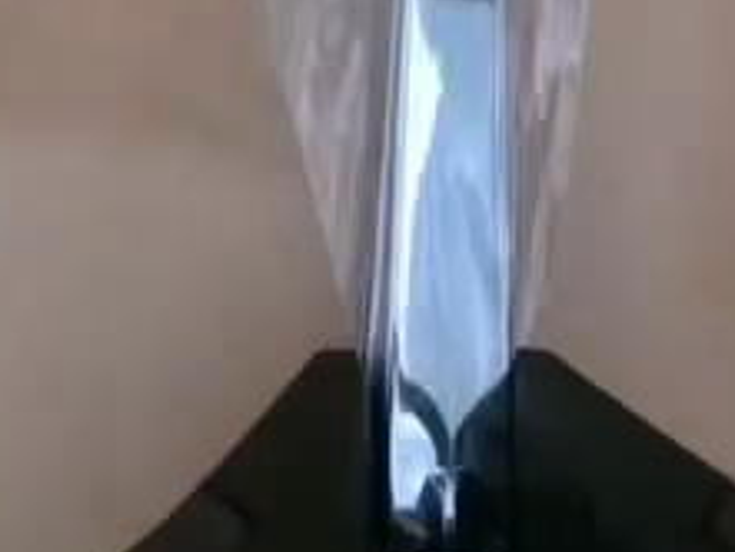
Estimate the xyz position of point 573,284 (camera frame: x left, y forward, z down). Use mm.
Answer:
(-22, 116, 1)

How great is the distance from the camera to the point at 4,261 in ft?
0.36

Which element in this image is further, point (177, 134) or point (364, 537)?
point (177, 134)

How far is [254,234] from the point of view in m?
0.11

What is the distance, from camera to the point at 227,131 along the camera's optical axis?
115mm

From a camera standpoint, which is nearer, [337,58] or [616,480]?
[616,480]

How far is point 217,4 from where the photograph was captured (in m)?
0.12

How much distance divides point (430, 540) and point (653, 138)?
0.169 ft

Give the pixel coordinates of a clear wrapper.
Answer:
(427, 184)

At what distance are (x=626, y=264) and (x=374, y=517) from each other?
4.1cm

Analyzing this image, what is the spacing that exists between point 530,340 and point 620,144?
0.02m

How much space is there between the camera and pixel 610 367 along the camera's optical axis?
0.12 metres

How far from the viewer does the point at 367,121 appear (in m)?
0.11

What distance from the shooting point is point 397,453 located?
97 millimetres

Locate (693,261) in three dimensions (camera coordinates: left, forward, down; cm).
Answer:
(-3.5, 11.8, -0.2)

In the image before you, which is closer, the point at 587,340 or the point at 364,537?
the point at 364,537

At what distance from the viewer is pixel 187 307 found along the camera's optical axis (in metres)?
0.11
